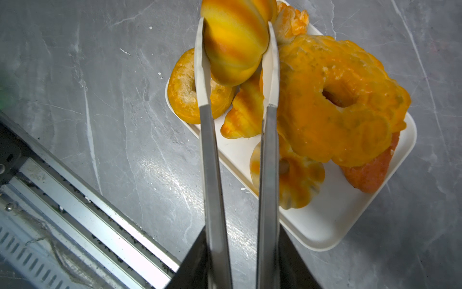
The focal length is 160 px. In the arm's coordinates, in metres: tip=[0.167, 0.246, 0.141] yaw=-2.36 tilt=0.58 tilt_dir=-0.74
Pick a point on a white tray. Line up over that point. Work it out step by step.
White tray: at (325, 225)
Going straight down, the gripper lands at: (242, 190)
Gap right in the picture ~ 0.112 m
Gap up in the picture ~ -0.045 m
Picture right, in the arm's axes = (cos(yaw), sin(yaw)) = (cos(-2.36), sin(-2.36)) = (-0.710, -0.704)
Picture up, in the arm's axes = (-sin(yaw), cos(yaw)) = (0.704, -0.710)
Move = gap right * picture right + gap up * picture up = 0.112 * (-0.710, -0.704) + (-0.045) * (0.704, -0.710) = (-0.111, -0.047) m
Target = tip + move = (0.167, 0.246) + (-0.111, -0.047) = (0.056, 0.199) m
Length of the move = sqrt((-0.111)**2 + (-0.047)**2) = 0.121 m
Lined up already (within 0.02 m)? 0.121 >= 0.02, so no
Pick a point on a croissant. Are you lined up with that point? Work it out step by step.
Croissant: at (245, 115)
Going straight down, the gripper lands at: (242, 190)
Gap right in the picture ~ 0.005 m
Gap up in the picture ~ 0.090 m
Picture right, in the arm's axes = (cos(yaw), sin(yaw)) = (cos(-2.36), sin(-2.36)) = (-0.710, -0.704)
Picture up, in the arm's axes = (-sin(yaw), cos(yaw)) = (0.704, -0.710)
Move = gap right * picture right + gap up * picture up = 0.005 * (-0.710, -0.704) + 0.090 * (0.704, -0.710) = (0.060, -0.067) m
Target = tip + move = (0.167, 0.246) + (0.060, -0.067) = (0.227, 0.179) m
Length of the move = sqrt(0.060**2 + (-0.067)**2) = 0.090 m
Lined up (within 0.02 m)? 0.090 >= 0.02, so no
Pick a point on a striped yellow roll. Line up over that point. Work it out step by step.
Striped yellow roll: at (234, 42)
Going straight down, the gripper lands at: (242, 190)
Gap right in the picture ~ -0.003 m
Gap up in the picture ~ 0.117 m
Picture right, in the arm's axes = (cos(yaw), sin(yaw)) = (cos(-2.36), sin(-2.36)) = (-0.710, -0.704)
Picture up, in the arm's axes = (-sin(yaw), cos(yaw)) = (0.704, -0.710)
Move = gap right * picture right + gap up * picture up = -0.003 * (-0.710, -0.704) + 0.117 * (0.704, -0.710) = (0.084, -0.081) m
Target = tip + move = (0.167, 0.246) + (0.084, -0.081) = (0.251, 0.165) m
Length of the move = sqrt(0.084**2 + (-0.081)**2) = 0.117 m
Lined up already (within 0.02 m)? 0.117 >= 0.02, so no
